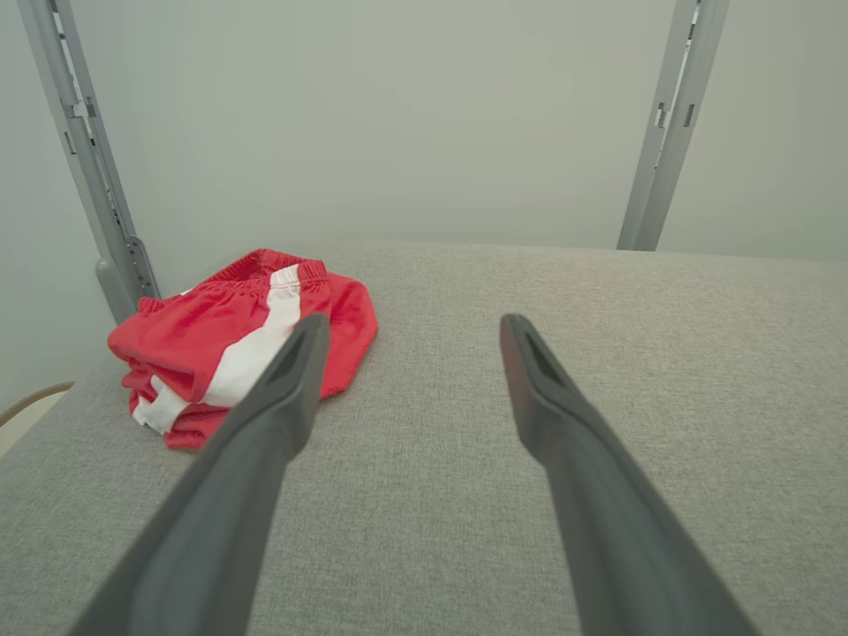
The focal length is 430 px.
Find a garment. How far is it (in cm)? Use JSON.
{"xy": [200, 341], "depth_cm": 27.2}
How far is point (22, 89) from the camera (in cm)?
58.0
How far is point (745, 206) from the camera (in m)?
0.74
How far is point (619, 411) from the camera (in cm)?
27.0
